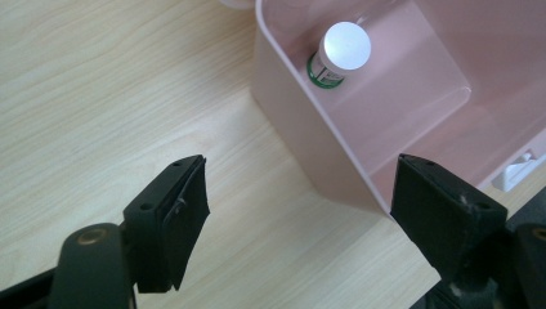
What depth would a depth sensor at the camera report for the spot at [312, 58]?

10.4 inches.

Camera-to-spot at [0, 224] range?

8.9 inches.

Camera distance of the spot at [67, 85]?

9.5 inches.

